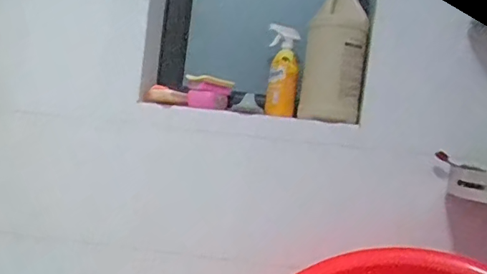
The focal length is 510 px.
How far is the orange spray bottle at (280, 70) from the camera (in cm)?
122.7
